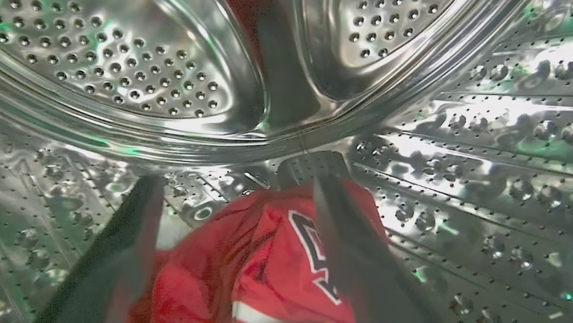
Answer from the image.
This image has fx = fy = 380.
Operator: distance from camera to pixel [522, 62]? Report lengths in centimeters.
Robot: Its depth is about 33.7 cm.
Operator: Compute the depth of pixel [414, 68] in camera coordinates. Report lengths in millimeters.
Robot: It's about 379 mm away.
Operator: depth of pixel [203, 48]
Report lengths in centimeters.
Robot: The depth is 35.5 cm.
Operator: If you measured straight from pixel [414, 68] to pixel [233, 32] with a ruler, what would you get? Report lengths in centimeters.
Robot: Close to 17.4 cm.
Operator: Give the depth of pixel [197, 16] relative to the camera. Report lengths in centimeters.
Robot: Roughly 33.4 cm from the viewpoint.
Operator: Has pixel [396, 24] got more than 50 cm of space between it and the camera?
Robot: No
